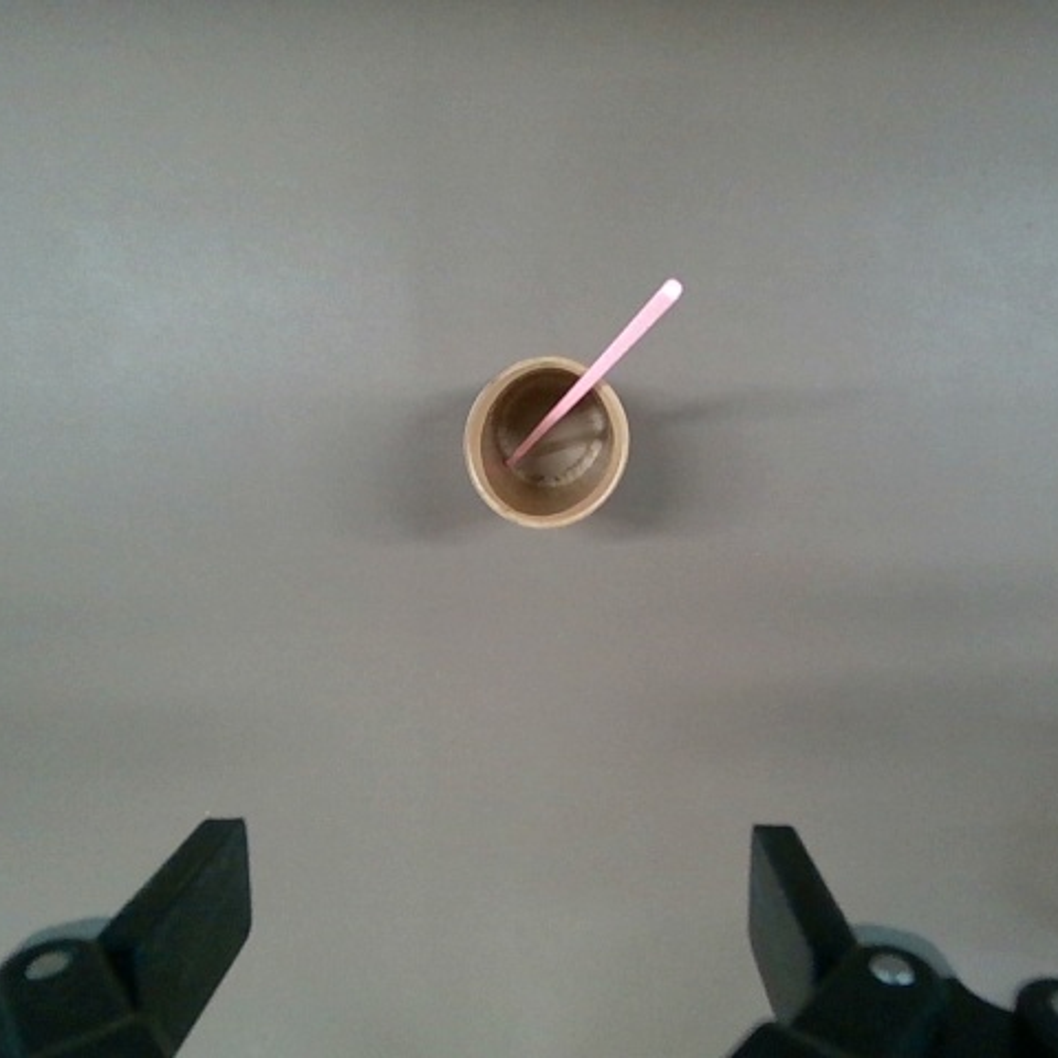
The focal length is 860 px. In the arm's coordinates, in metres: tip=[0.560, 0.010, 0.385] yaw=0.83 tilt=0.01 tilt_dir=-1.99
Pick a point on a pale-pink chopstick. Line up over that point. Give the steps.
Pale-pink chopstick: at (668, 296)
Going straight down, the gripper lands at: (546, 553)
Gap right in the picture ≈ 0.051 m
Gap up in the picture ≈ 0.127 m
Picture right, in the arm's axes = (cos(yaw), sin(yaw)) = (cos(0.83), sin(0.83)) = (0.675, 0.738)
Picture up, in the arm's axes = (-sin(yaw), cos(yaw)) = (-0.738, 0.675)
Move = gap right × picture right + gap up × picture up = 0.051 × (0.675, 0.738) + 0.127 × (-0.738, 0.675) = (-0.059, 0.123) m
Goal = tip + move = (0.560, 0.010) + (-0.059, 0.123) = (0.501, 0.133) m
Length of the move = √((-0.059)² + 0.123²) = 0.136 m
Lined up already (within 0.02 m)? 0.136 ≥ 0.02, so no
